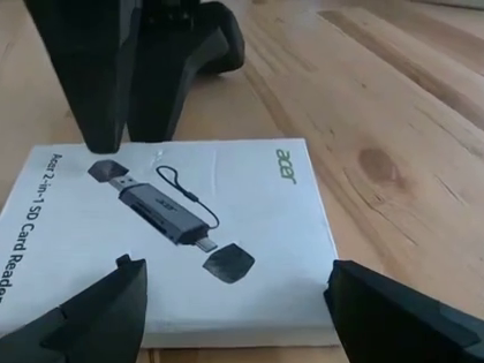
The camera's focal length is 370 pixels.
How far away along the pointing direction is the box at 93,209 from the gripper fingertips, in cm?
For the fingertips to be even with the box at 93,209, the arm must advance 2.6 cm.
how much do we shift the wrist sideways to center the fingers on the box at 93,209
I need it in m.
The lateral offset of the box at 93,209 from the gripper fingertips is 0.050 m to the left.
